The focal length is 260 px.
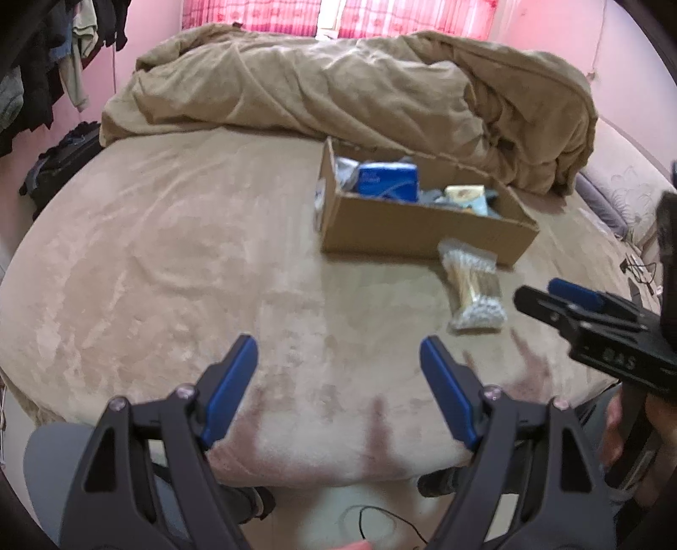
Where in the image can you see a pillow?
[613, 199]

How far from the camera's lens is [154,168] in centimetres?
30.4

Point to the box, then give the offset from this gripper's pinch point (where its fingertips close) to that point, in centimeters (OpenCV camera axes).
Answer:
(415,229), offset (7.1, -7.5, 9.3)

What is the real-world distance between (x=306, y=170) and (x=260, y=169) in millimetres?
65

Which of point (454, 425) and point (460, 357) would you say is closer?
point (454, 425)

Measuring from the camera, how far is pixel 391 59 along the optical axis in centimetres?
37.2

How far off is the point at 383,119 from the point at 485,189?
0.679 ft

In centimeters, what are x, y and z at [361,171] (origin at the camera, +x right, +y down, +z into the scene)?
(2.2, -9.3, 22.3)

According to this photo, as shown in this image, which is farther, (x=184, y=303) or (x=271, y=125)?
(x=271, y=125)

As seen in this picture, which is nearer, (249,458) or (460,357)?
(249,458)

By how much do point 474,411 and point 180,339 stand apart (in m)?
0.195

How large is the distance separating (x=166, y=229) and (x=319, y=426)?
0.781 ft

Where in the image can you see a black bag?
(64, 157)

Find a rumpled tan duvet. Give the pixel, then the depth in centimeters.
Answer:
[339,85], 36.3 centimeters

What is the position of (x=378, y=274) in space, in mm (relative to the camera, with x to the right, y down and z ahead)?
(39, 1, 239)

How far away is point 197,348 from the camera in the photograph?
0.556 feet

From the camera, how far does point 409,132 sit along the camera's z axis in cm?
39.5

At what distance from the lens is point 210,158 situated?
0.340 m

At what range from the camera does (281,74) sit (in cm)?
35.8

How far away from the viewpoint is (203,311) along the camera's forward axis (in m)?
0.187

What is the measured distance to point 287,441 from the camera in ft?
0.481
